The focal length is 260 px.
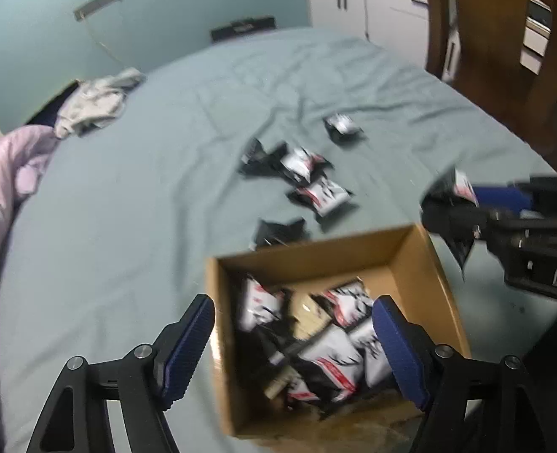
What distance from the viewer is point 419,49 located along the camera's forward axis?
877 millimetres

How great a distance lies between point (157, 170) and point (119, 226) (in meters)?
0.111

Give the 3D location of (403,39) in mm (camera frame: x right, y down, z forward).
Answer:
(597, -926, 921)

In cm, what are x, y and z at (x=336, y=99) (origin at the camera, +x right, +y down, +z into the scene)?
(10.4, -23.4, 43.0)

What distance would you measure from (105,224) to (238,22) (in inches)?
62.02

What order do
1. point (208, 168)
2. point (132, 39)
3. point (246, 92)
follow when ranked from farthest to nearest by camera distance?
point (132, 39)
point (246, 92)
point (208, 168)

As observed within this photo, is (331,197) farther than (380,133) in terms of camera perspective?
No

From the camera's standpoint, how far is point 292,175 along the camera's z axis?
0.308 meters

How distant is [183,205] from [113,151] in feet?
0.938

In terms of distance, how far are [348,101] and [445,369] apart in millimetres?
462

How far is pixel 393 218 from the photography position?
0.281 meters

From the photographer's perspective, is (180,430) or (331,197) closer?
(180,430)

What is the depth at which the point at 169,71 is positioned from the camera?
0.677m

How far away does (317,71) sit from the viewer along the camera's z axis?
0.516 m

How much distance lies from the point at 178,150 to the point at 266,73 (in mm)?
303

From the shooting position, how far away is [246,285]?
214 millimetres

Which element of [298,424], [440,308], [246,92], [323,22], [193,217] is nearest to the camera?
[298,424]

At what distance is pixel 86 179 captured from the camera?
0.414 meters

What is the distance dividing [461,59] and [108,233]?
2.914 ft

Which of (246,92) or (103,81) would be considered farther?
(103,81)

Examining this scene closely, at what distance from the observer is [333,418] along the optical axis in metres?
0.130

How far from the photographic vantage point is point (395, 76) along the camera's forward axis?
1.555ft

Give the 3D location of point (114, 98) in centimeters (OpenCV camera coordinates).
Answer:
(-48.2, -36.9, 57.7)
